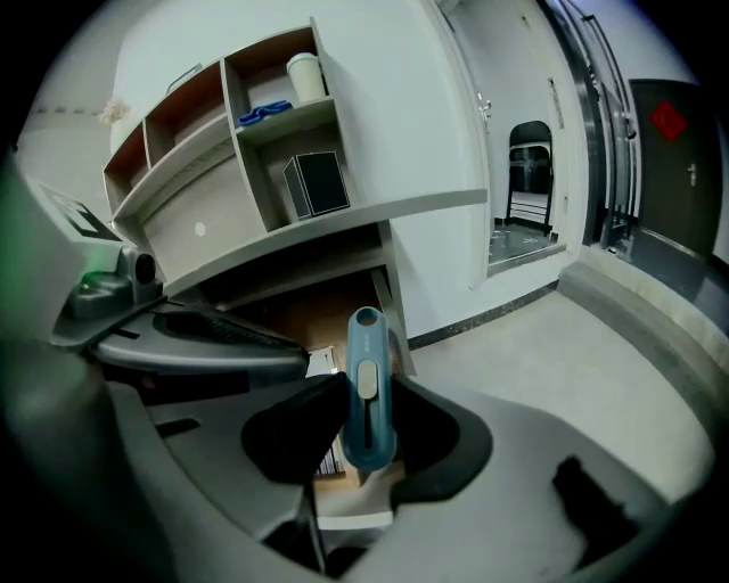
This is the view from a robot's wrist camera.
Q1. In terms of depth, which comes first from the camera: the surface at [425, 264] or the blue utility cutter @ [367, 382]?
A1. The blue utility cutter @ [367, 382].

Q2. Compare the surface at [270, 289] with the surface at [332, 154]: which one is closer to the camera?
A2. The surface at [270, 289].

Q3. How far into the scene is the surface at [424, 220], counting from the camera? Give it in metres.
A3. 0.558 m.

Q4. What depth would a depth sensor at the camera report for the surface at [474, 156]? Give it in metres.
A4. 0.453 m.

Q5. Which object lies further away from the lens, the surface at [517, 248] or the surface at [379, 442]?
A5. The surface at [517, 248].

